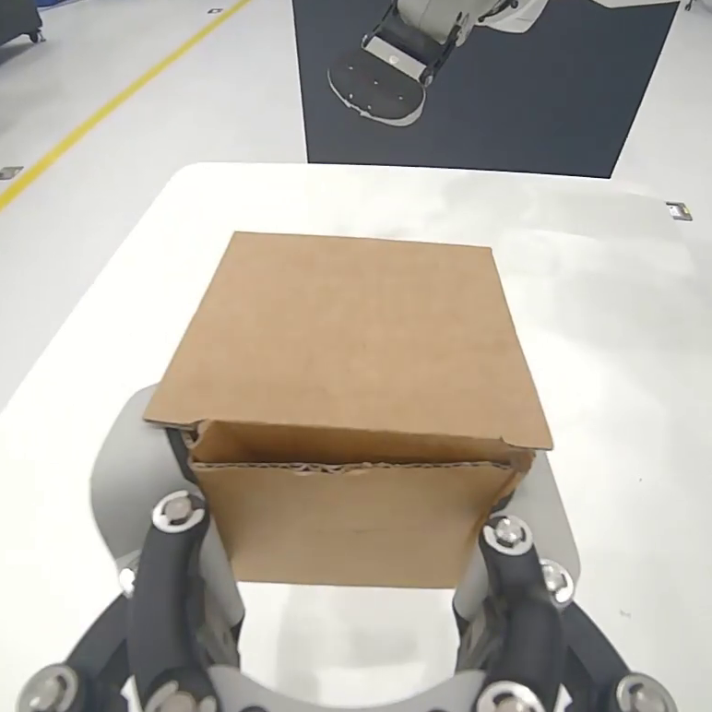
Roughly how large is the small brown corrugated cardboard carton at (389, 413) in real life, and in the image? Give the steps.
True size ≈ 8.4 cm
Edges: (149, 403), (544, 420)
Apparent size = √((544 − 149)² + (420 − 403)²) = 395 px
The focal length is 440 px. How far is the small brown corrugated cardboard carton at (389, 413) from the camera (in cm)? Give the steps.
Distance = focal length × true size / apparent size = 440 × 8.4 / 395 = 9.4 cm
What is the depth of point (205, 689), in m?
0.06
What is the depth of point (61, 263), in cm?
156.5
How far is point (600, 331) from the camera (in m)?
0.37
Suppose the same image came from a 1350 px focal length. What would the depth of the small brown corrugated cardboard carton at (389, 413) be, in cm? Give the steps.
Distance = focal length × true size / apparent size = 1350 × 8.4 / 395 = 28.7 cm
